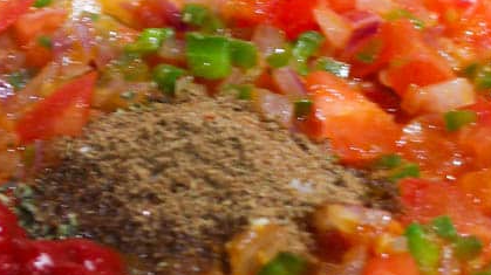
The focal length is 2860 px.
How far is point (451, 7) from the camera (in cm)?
59.3
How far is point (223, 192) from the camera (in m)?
0.528
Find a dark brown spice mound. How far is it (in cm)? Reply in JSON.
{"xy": [186, 183], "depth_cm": 53.0}
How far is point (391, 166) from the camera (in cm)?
54.9
